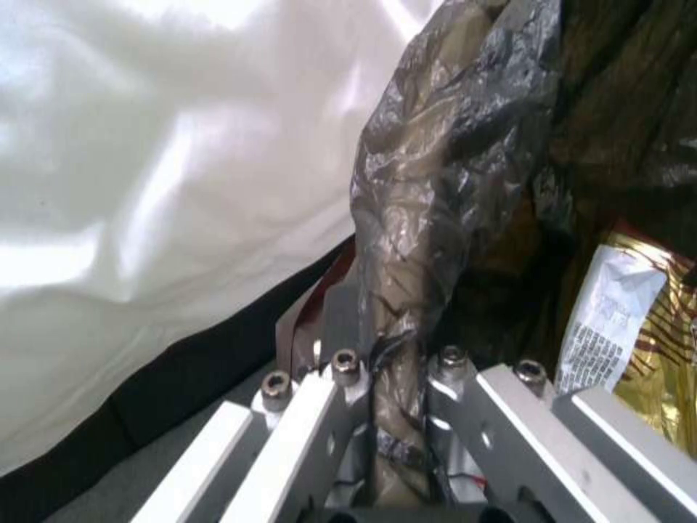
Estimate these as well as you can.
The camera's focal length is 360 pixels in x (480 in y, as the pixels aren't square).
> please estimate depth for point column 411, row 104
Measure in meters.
0.116 meters
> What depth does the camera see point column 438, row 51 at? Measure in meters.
0.113 meters
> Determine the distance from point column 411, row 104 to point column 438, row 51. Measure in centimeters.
1.5 centimeters
